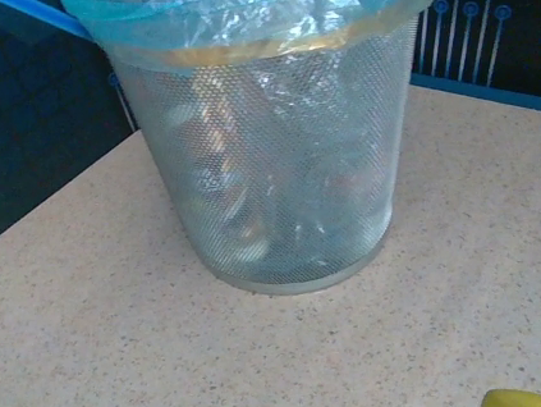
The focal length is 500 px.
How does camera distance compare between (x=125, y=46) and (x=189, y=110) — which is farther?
(x=189, y=110)

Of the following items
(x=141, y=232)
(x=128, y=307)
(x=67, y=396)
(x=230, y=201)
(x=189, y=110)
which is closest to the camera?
(x=189, y=110)

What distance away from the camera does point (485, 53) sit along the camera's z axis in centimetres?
66.6

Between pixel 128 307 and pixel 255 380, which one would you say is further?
pixel 128 307

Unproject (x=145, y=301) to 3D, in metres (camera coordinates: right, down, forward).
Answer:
(-0.125, 0.097, 0.481)

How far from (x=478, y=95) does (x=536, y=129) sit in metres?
0.10

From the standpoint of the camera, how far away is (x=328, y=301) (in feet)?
1.50

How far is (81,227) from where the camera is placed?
1.891ft

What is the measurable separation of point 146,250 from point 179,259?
0.04m

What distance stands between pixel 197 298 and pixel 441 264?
23.1cm

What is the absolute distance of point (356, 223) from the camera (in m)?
0.45

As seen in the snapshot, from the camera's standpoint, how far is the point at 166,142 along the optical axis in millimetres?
356

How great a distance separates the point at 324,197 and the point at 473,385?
0.597 feet

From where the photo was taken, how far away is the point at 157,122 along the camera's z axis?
343 millimetres

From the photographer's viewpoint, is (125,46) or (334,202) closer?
(125,46)

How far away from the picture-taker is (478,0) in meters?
0.63

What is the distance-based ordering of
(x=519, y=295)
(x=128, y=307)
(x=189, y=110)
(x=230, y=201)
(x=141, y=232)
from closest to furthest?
(x=189, y=110) → (x=230, y=201) → (x=519, y=295) → (x=128, y=307) → (x=141, y=232)

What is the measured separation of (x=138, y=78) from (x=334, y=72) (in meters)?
0.12

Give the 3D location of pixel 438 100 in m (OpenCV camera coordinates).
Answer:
(0.212, -0.131, 0.668)

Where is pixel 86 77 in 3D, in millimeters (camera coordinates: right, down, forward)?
(-235, -161, 624)

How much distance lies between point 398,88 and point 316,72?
0.09 metres

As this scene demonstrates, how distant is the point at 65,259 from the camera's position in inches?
21.22

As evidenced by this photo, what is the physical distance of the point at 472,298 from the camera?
0.44 m
